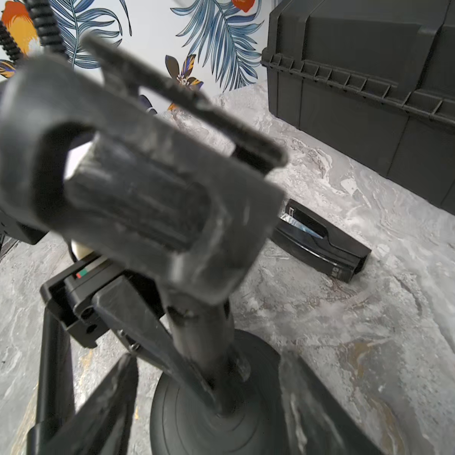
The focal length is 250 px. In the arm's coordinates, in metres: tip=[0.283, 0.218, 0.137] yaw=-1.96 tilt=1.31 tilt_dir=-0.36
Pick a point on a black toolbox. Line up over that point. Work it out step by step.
Black toolbox: at (443, 89)
Spot straight below the gripper: (230, 445)
Gap right in the picture ≈ 0.232 m
Gap up in the picture ≈ 0.240 m
Picture right, in the arm's axes = (cos(yaw), sin(yaw)) = (cos(-1.96), sin(-1.96)) = (-0.379, -0.925)
Picture up, in the arm's axes = (-sin(yaw), cos(yaw)) = (0.925, -0.379)
Move = gap right × picture right + gap up × picture up = 0.232 × (-0.379, -0.925) + 0.240 × (0.925, -0.379) = (0.134, -0.306) m
New position = tip + move = (0.283, 0.218) + (0.134, -0.306) = (0.417, -0.088) m
Distance to move = √(0.134² + (-0.306)²) = 0.334 m
Lined up already (within 0.02 m)? 0.334 ≥ 0.02, so no
